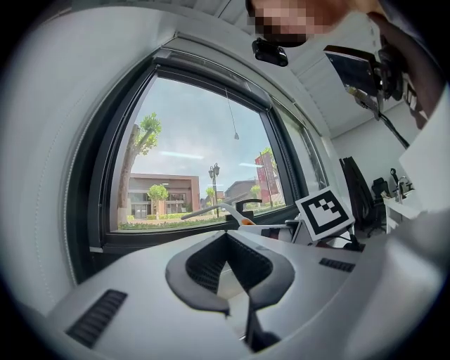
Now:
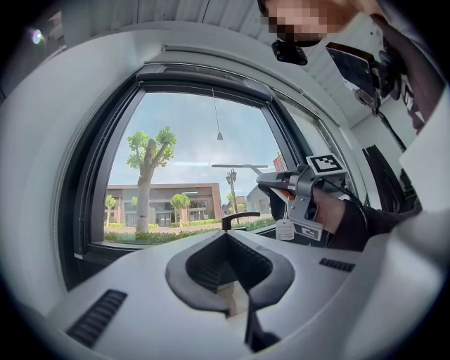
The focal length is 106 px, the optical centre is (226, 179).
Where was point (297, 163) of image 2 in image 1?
[287, 167]
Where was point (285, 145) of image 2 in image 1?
[278, 149]
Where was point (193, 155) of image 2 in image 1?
[208, 148]
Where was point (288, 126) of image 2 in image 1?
[282, 133]
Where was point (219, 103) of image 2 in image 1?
[226, 102]
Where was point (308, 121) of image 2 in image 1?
[294, 128]
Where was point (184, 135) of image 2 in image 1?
[199, 128]
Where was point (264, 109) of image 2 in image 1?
[262, 114]
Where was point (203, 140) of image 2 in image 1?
[215, 135]
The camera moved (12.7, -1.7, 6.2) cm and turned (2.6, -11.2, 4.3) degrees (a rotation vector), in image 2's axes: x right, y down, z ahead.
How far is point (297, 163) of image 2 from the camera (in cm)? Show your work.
Match in image 1: (287, 167)
Lens distortion: too large to triangulate
Estimated depth ≈ 46.4 cm
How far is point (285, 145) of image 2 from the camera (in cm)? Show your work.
Match in image 1: (278, 149)
Lens distortion: too large to triangulate
Estimated depth ≈ 52.0 cm
